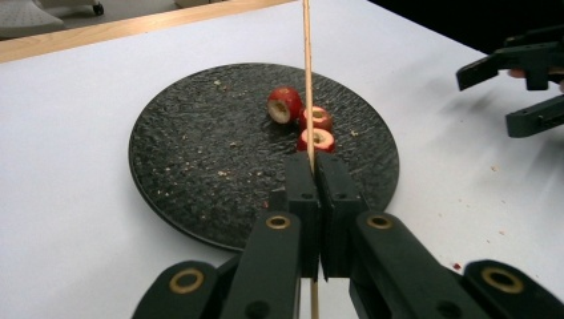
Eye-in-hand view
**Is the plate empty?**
No, there are red pieces of what looks like food on it.

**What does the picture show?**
A black gripper holds a thin wooden stick over a dark round plate with a few red, cut pieces of what looks like fruit, on a white table.

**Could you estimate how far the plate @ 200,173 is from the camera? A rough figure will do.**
about 0.21 metres

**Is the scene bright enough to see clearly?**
Yes, the table and plate are lit well enough to see clearly.

